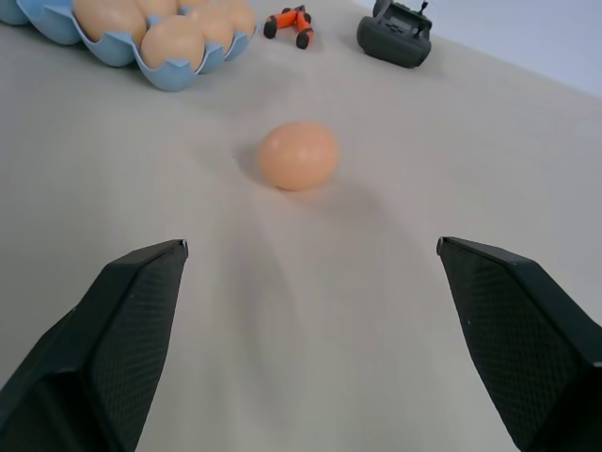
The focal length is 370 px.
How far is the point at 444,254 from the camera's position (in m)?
0.102

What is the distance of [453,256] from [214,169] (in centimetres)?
18.3

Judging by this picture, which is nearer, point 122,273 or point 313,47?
point 122,273

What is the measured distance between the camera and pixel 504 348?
72mm

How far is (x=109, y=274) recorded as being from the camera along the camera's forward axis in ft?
0.236

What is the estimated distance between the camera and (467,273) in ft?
0.289

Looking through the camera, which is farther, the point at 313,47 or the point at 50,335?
the point at 313,47

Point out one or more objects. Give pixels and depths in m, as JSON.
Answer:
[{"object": "lone egg", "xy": [298, 156], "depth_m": 0.230}]

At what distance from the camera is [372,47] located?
1.615ft

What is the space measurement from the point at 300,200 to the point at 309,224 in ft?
0.075

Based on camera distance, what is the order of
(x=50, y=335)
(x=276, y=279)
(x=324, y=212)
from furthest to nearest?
(x=324, y=212) > (x=276, y=279) > (x=50, y=335)

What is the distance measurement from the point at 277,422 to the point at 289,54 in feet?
1.326

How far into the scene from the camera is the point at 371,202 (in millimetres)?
256

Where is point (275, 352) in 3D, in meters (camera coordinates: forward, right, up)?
(0.160, -0.009, -0.055)

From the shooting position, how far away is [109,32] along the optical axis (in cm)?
27.1

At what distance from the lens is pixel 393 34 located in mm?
482

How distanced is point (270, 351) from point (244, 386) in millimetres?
19

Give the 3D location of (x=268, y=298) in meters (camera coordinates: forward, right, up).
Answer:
(0.181, -0.013, -0.035)
